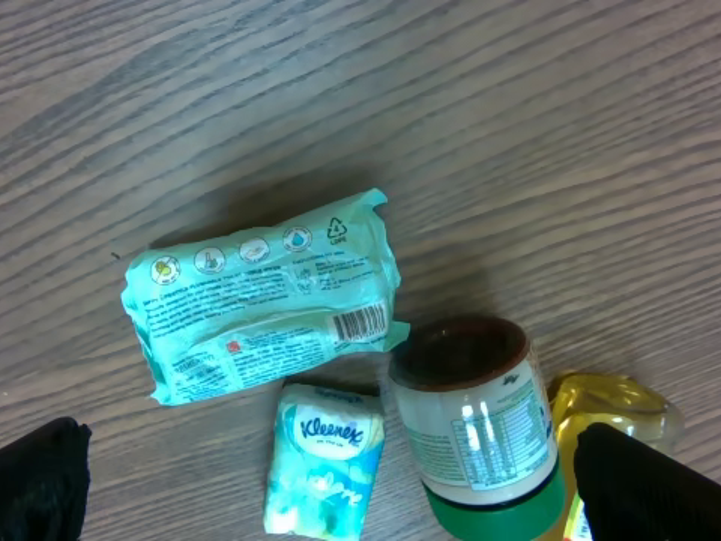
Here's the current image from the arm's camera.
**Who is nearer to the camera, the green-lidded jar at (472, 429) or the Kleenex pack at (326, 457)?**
The green-lidded jar.

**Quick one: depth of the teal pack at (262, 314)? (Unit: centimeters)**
21.7 cm.

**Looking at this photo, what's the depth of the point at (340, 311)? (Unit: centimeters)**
22.3 cm.

